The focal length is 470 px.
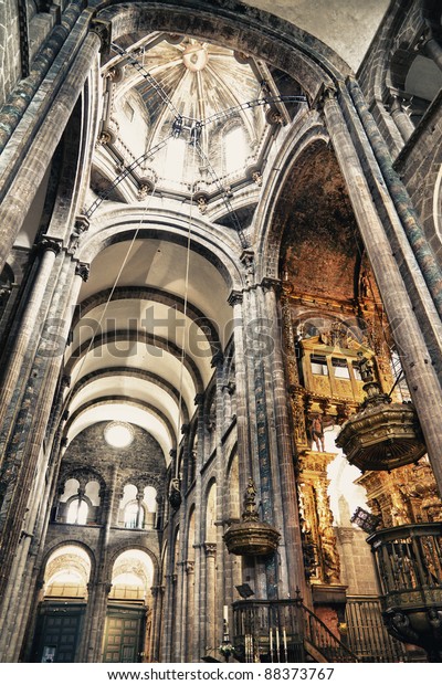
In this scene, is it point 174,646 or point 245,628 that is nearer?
point 245,628

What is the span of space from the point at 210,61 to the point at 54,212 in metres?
10.00

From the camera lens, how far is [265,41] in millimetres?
9844

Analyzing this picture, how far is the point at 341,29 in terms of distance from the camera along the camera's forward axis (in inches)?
370

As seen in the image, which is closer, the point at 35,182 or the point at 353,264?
the point at 35,182

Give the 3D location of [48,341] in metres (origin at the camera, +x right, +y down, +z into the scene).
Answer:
(-3.45, -0.01, 9.36)

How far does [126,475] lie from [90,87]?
19.9 meters

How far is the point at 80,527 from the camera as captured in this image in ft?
74.6

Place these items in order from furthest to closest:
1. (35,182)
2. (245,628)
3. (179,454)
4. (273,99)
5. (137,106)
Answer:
(179,454) → (137,106) → (273,99) → (245,628) → (35,182)

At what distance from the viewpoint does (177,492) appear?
45.7 ft

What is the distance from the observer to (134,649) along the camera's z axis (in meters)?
22.5

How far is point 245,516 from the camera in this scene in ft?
29.4

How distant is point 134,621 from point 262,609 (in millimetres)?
17847

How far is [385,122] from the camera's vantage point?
7.56 meters

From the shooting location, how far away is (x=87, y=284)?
1532 cm

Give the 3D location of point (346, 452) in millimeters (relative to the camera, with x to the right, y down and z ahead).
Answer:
(1746, 1531, 6527)

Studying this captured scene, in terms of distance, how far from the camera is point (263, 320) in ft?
39.7

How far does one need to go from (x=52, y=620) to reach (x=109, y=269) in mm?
16734

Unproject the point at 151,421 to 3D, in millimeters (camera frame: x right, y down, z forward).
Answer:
(-3777, 4320, 25641)

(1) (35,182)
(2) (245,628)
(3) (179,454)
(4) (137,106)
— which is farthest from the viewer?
(3) (179,454)

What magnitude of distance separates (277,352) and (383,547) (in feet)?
20.3

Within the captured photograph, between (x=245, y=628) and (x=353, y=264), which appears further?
(x=353, y=264)

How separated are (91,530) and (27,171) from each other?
21038 millimetres
